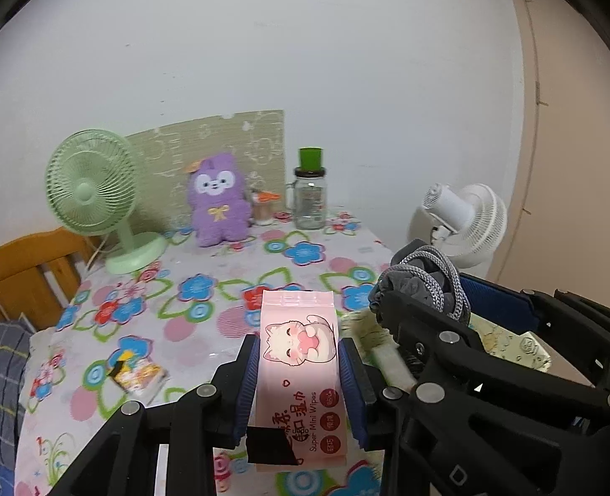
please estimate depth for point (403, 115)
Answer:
67.2 cm.
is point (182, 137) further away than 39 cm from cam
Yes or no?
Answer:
Yes.
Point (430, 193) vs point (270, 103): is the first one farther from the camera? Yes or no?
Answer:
Yes.
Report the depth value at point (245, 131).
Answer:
59.3 cm.
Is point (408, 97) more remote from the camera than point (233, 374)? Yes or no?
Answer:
Yes.
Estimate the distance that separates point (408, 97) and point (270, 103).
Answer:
41.2 cm.
